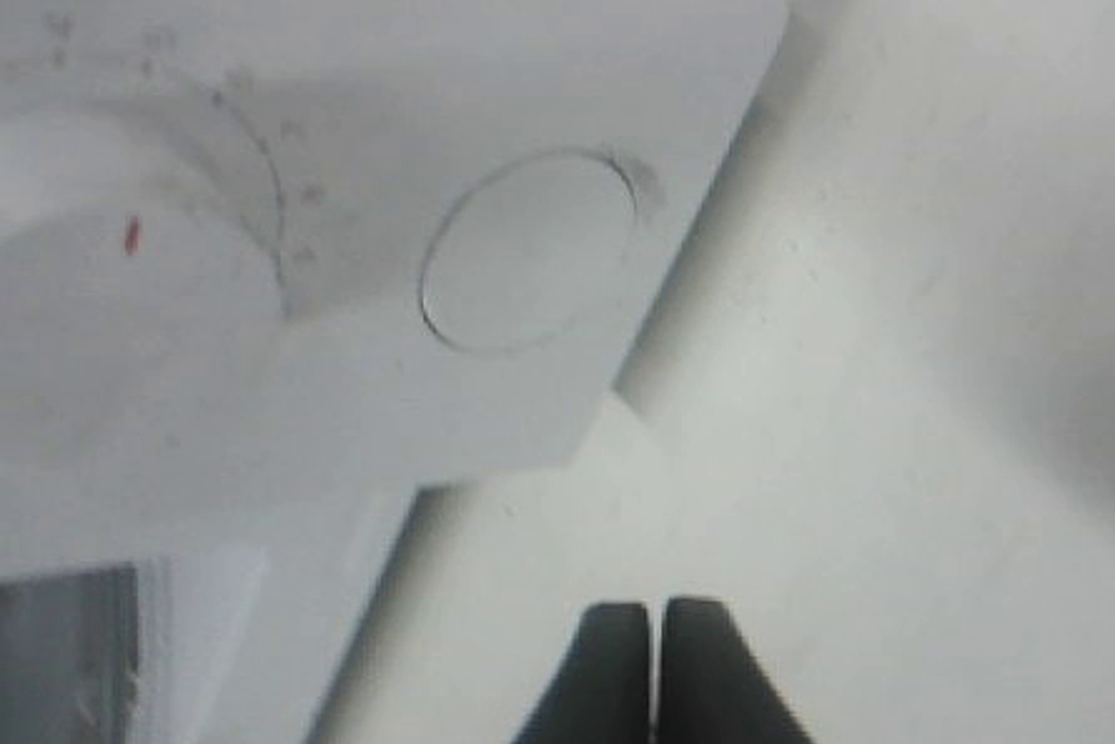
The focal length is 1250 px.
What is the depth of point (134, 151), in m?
0.12
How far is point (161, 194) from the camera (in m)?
0.12
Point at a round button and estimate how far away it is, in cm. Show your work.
Location: (532, 246)
Endpoints: (441, 338), (613, 166)
Span in the image = √((613 - 441)² + (338 - 166)²) = 243 px
Actual span ≈ 3.4 cm
Distance = focal length × actual span / span in the image = 1250 × 3.4 / 243 = 17.5 cm
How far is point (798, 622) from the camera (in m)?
0.20
